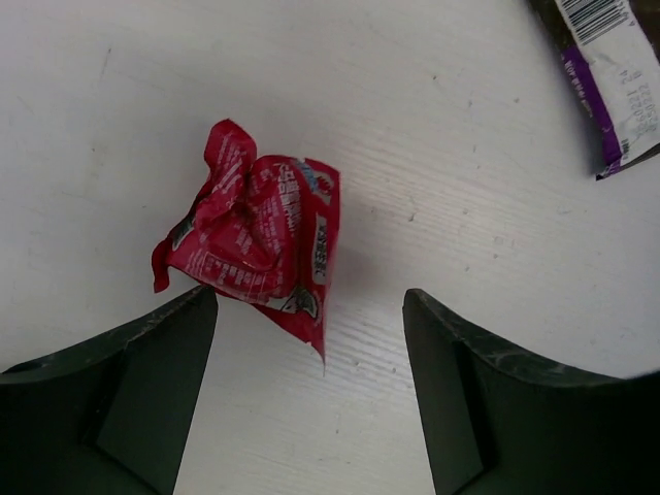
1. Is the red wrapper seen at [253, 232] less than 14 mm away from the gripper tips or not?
Nope.
